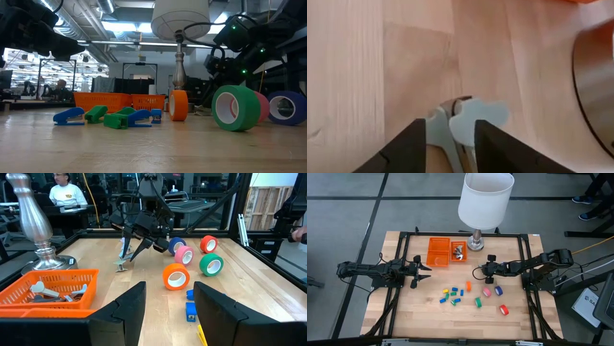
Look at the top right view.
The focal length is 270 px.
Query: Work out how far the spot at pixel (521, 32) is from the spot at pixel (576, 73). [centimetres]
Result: Approximately 5.7 cm.
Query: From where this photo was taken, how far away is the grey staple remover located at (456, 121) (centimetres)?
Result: Approximately 12.3 cm.
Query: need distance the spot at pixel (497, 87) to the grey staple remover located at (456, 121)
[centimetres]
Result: Approximately 6.1 cm.
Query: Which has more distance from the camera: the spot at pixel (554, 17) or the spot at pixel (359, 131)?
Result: The spot at pixel (554, 17).
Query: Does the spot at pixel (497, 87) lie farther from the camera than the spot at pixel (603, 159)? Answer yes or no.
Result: No.
